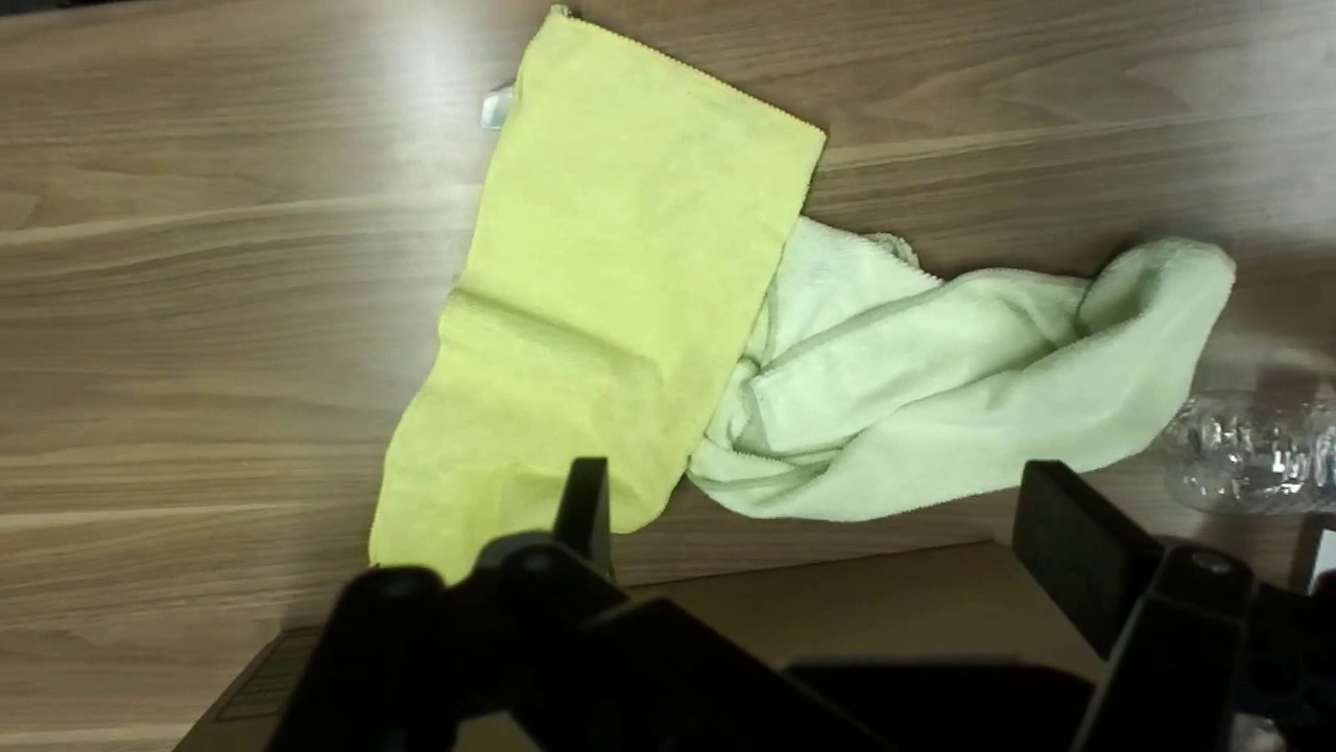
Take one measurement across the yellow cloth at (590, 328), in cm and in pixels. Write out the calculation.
Actual size ~ 15.6 cm
Edges: (458, 282), (728, 376)
Size in the image = sqrt((728 - 458)**2 + (376 - 282)**2) = 286 px
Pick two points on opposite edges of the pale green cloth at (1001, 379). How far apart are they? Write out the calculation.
Actual size ~ 23.4 cm
Edges: (738, 365), (1188, 390)
Size in the image = sqrt((1188 - 738)**2 + (390 - 365)**2) = 451 px
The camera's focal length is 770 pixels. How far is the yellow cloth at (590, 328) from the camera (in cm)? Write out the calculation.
Distance from the camera = focal length * actual size / size in the image = 770 * 15.6 / 286 = 42.0 cm
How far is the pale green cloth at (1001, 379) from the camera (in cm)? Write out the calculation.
Distance from the camera = focal length * actual size / size in the image = 770 * 23.4 / 451 = 40.0 cm
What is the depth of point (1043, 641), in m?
0.370
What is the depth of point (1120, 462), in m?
0.446
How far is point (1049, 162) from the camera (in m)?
0.392
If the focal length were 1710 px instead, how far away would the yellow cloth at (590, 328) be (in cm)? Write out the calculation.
Distance from the camera = focal length * actual size / size in the image = 1710 * 15.6 / 286 = 93.3 cm
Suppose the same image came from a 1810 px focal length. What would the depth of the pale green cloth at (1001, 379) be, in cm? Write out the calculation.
Distance from the camera = focal length * actual size / size in the image = 1810 * 23.4 / 451 = 93.9 cm
